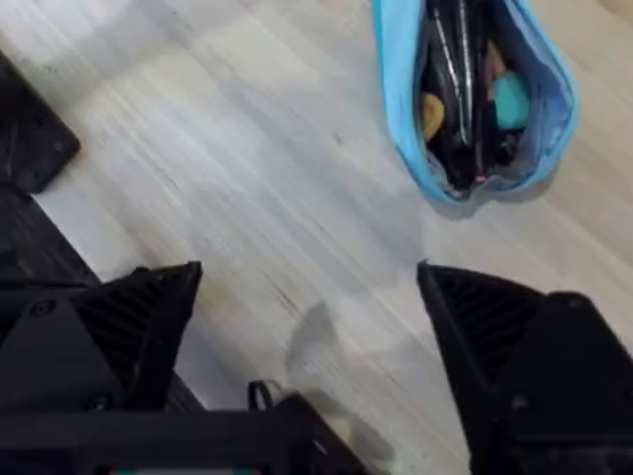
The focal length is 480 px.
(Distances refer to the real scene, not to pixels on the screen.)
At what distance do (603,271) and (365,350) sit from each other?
18.3 centimetres

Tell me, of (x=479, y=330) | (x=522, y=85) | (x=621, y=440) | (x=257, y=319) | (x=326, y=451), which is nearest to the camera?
(x=621, y=440)

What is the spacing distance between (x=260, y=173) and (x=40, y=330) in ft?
0.983

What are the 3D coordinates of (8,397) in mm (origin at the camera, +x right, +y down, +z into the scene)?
(-70, 36, 108)

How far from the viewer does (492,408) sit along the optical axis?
0.368ft

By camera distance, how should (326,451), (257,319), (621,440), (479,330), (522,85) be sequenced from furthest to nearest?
1. (257,319)
2. (326,451)
3. (522,85)
4. (479,330)
5. (621,440)

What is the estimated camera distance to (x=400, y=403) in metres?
0.374

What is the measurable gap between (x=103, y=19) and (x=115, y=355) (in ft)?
1.469

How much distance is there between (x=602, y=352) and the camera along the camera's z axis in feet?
0.398

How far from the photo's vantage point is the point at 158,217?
0.430 m

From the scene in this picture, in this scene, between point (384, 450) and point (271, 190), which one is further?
point (271, 190)

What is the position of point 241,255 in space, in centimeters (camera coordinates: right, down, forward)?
(-6.4, 1.5, 41.1)

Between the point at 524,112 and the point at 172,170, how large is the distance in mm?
293

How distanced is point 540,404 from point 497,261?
276 millimetres

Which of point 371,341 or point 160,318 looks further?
point 371,341

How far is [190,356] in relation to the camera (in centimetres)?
41.2

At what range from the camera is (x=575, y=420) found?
0.105 m

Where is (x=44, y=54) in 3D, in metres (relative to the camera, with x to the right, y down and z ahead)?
(-0.273, -0.183, 0.474)

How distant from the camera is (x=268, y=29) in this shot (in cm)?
42.7

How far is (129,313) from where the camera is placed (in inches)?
5.54

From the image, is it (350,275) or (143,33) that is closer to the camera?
(350,275)

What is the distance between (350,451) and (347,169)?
22.4 cm

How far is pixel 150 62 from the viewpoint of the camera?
448mm
